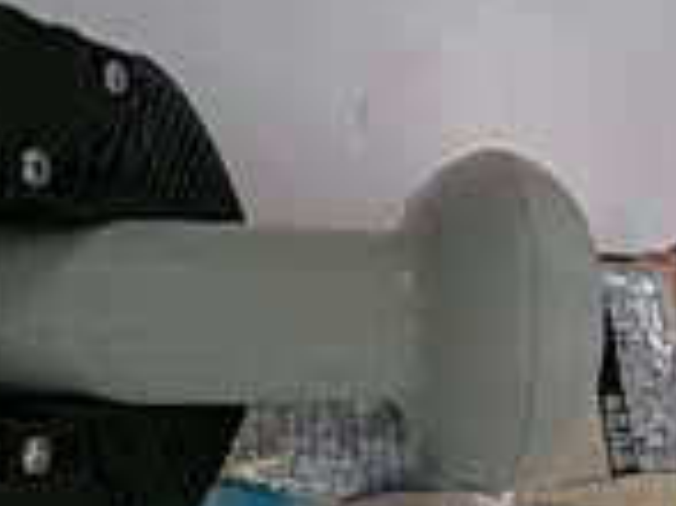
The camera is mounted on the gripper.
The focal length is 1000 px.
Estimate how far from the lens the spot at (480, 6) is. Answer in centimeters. 36.0 centimeters
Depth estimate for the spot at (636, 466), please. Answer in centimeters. 26.7 centimeters
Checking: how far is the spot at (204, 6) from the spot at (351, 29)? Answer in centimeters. 4.9 centimeters
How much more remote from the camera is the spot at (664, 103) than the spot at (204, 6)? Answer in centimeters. 9.5 centimeters
